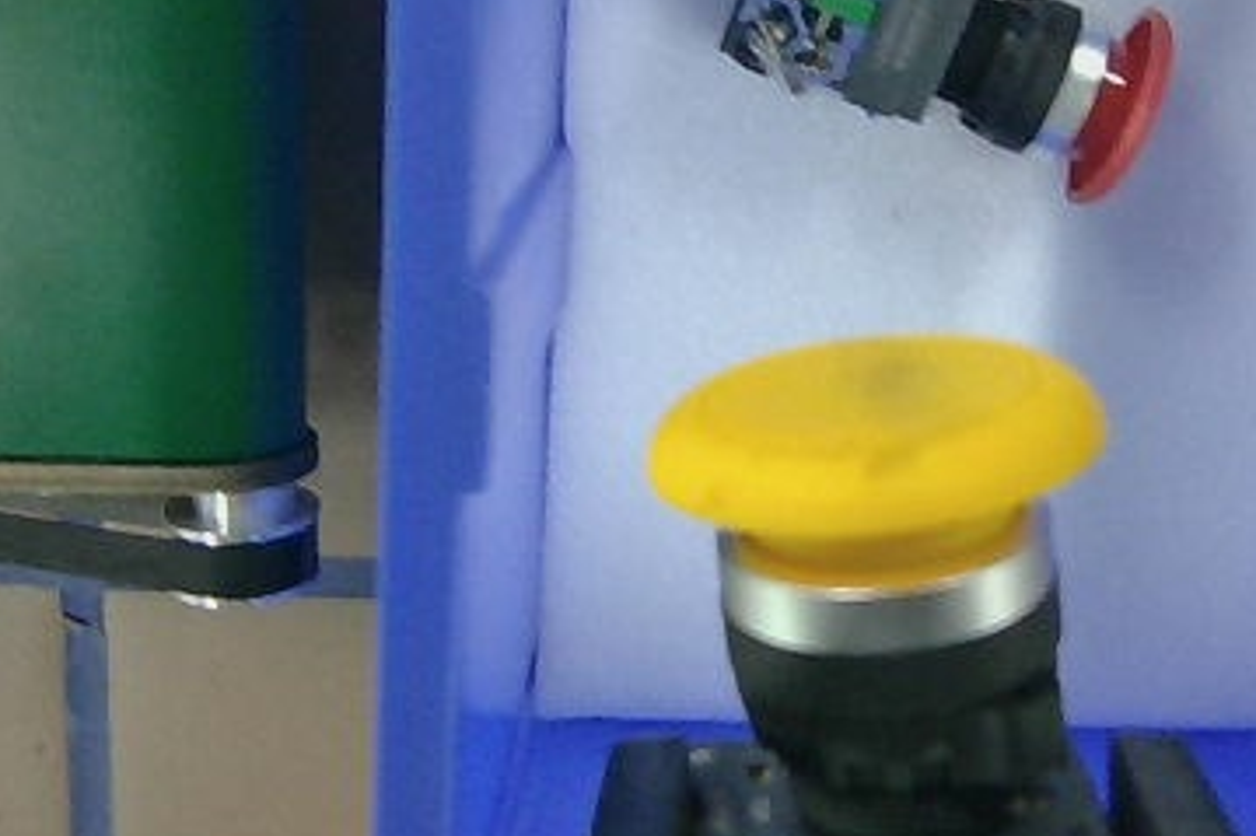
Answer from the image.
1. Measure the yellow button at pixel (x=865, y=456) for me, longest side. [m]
0.041 m
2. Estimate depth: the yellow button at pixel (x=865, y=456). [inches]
5.6 in
